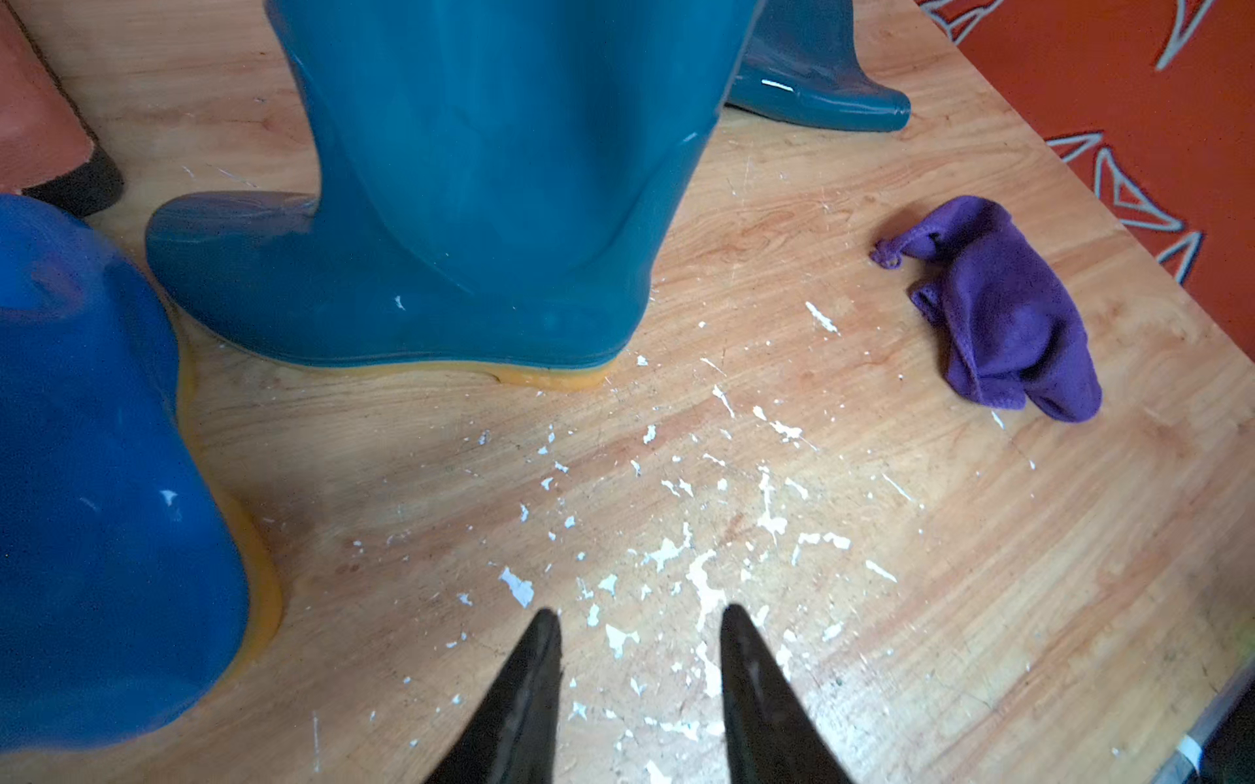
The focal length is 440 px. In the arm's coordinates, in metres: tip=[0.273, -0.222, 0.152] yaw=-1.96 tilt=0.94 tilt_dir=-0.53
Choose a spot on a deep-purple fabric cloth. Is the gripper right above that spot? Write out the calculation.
Deep-purple fabric cloth: pixel (1000, 300)
Going straight down, the gripper lands at: (584, 617)
Offset right in the image ≈ 0.272 m
Offset up in the image ≈ 0.180 m
Image right, in the arm's axes = (cos(yaw), sin(yaw)) = (cos(-1.96), sin(-1.96)) = (-0.379, -0.925)
Image up, in the arm's axes = (-sin(yaw), cos(yaw)) = (0.925, -0.379)
Move = offset right · image right + offset up · image up = 0.272 · (-0.379, -0.925) + 0.180 · (0.925, -0.379) = (0.063, -0.320) m
New position = tip + move = (0.273, -0.222) + (0.063, -0.320) = (0.336, -0.542) m
Length of the move = √(0.063² + (-0.320)²) = 0.326 m
Lined up (within 0.02 m)? 0.326 ≥ 0.02, so no
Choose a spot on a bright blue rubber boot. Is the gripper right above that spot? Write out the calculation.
Bright blue rubber boot: pixel (804, 83)
Going straight down, the gripper lands at: (584, 617)
Offset right in the image ≈ 0.163 m
Offset up in the image ≈ 0.373 m
Image right, in the arm's axes = (cos(yaw), sin(yaw)) = (cos(-1.96), sin(-1.96)) = (-0.379, -0.925)
Image up, in the arm's axes = (-sin(yaw), cos(yaw)) = (0.925, -0.379)
Move = offset right · image right + offset up · image up = 0.163 · (-0.379, -0.925) + 0.373 · (0.925, -0.379) = (0.283, -0.292) m
New position = tip + move = (0.273, -0.222) + (0.283, -0.292) = (0.556, -0.514) m
Length of the move = √(0.283² + (-0.292)²) = 0.407 m
Lined up (within 0.02 m)? 0.407 ≥ 0.02, so no
